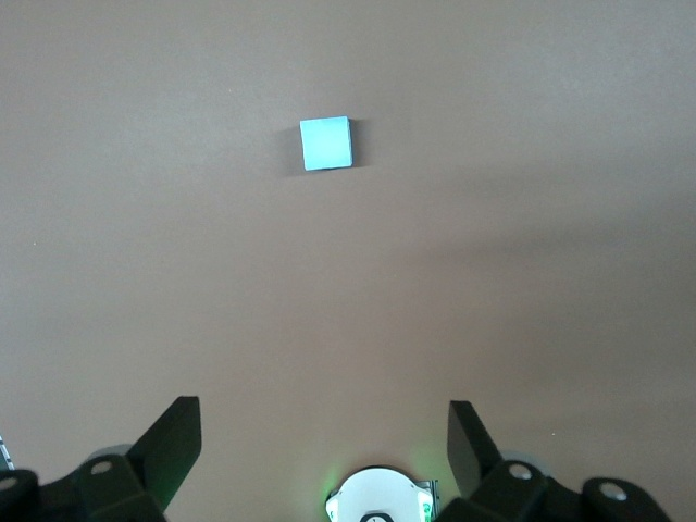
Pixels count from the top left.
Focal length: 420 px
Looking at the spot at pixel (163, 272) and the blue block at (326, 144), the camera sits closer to the blue block at (326, 144).
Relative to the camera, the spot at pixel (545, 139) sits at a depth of 57.2 cm.
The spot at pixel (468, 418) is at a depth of 13.5 cm.
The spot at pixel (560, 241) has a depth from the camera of 60.8 cm.
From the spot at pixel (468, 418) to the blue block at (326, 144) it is 44.6 cm.
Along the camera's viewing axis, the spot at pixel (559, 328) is 64.3 cm out.
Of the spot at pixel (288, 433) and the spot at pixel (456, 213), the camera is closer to the spot at pixel (456, 213).
